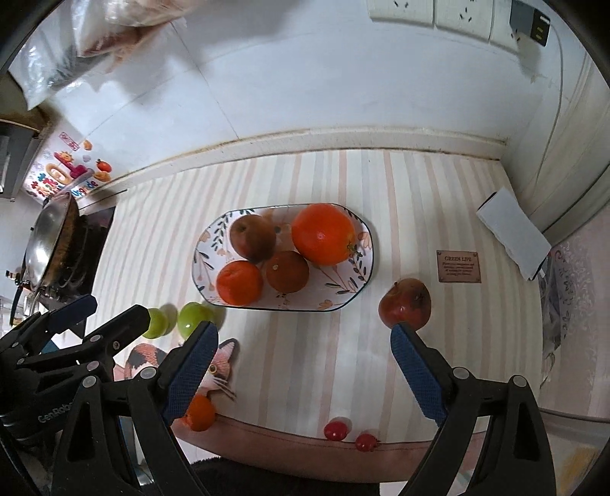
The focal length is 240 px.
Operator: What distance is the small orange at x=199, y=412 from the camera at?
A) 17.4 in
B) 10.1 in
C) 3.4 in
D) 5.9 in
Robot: B
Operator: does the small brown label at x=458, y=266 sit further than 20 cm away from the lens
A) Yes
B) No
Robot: A
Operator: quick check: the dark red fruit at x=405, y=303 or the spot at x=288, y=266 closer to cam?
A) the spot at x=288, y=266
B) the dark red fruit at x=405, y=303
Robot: B
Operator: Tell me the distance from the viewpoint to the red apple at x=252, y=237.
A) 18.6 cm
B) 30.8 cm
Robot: B
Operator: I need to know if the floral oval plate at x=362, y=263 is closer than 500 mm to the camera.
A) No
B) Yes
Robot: B
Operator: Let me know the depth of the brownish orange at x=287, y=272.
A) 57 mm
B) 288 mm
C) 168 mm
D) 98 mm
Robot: B
